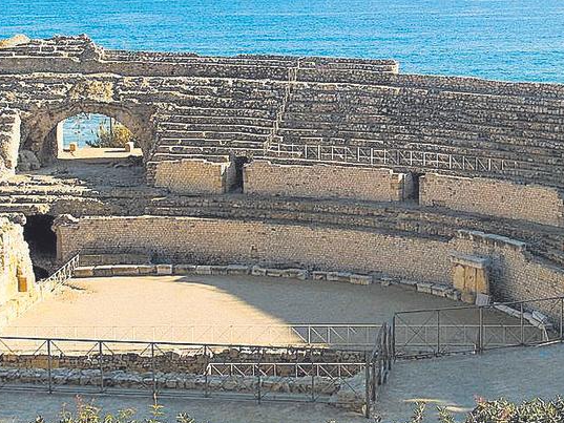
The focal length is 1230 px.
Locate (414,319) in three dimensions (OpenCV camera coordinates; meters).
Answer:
(2.81, 2.30, 26.01)

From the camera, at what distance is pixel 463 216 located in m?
29.0

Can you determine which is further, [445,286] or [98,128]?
[98,128]

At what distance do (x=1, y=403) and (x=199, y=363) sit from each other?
4090mm

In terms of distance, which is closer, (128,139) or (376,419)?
(376,419)

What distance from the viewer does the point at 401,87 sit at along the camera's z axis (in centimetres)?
3415

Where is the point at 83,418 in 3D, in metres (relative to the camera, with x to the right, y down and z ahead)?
(-1.89, 1.99, 12.08)

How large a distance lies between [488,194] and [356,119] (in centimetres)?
536

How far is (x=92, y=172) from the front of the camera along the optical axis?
3494 centimetres

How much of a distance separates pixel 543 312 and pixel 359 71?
39.2 feet

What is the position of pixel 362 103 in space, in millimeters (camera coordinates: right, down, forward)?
(2218, -2975, 33682)

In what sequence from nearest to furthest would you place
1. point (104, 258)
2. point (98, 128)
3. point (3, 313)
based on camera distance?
point (3, 313) < point (104, 258) < point (98, 128)

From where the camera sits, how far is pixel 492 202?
1143 inches

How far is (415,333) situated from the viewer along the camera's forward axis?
2424 cm

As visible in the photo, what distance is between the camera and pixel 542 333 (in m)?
24.5

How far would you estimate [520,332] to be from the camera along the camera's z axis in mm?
24723

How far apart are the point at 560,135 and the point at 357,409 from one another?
1620 centimetres

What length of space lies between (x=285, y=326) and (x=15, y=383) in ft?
24.2

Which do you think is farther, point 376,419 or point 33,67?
point 33,67

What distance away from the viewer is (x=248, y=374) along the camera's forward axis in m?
20.9

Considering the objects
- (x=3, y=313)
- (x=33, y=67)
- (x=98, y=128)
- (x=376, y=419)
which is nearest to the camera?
(x=376, y=419)

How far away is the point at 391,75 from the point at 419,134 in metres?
3.49

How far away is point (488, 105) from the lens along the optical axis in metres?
32.2
